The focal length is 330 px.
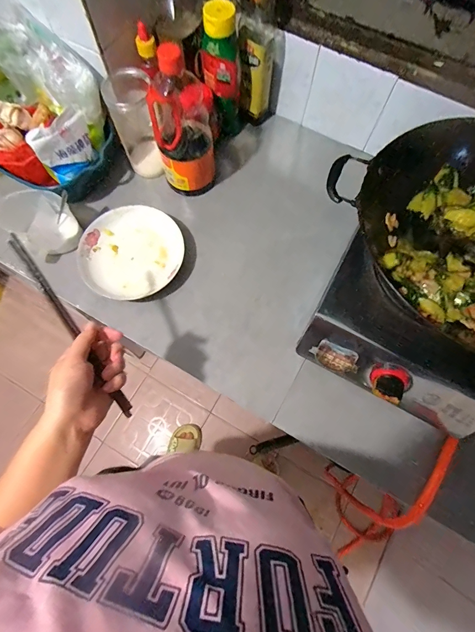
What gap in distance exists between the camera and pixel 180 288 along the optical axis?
62.1cm

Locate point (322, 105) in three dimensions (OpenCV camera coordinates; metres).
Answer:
(0.173, -0.430, 0.669)

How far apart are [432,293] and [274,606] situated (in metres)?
0.399

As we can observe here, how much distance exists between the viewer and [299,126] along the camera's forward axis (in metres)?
0.735

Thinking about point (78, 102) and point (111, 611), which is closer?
point (111, 611)

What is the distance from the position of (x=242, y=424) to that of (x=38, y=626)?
1.128 metres

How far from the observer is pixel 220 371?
1.888 ft

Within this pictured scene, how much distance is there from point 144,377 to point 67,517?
1.109m

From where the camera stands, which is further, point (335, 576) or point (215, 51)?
point (215, 51)

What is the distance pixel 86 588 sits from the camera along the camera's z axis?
0.187m

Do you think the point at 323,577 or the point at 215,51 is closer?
the point at 323,577

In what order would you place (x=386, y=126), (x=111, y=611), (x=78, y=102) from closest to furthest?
(x=111, y=611) → (x=78, y=102) → (x=386, y=126)

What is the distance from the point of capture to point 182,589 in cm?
19.3

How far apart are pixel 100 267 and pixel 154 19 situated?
0.430 metres

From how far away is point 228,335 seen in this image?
0.592 metres

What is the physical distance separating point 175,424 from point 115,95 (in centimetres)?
103.4

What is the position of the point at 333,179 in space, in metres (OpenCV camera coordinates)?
(0.129, -0.184, 0.442)

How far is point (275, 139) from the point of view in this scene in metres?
0.724

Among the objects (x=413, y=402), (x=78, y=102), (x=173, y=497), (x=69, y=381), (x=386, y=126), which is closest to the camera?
(x=173, y=497)

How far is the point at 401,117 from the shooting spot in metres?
0.610

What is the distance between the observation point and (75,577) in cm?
19.2

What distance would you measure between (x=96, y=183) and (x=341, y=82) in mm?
517

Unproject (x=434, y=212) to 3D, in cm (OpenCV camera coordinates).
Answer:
(30.5, -16.1, 50.7)
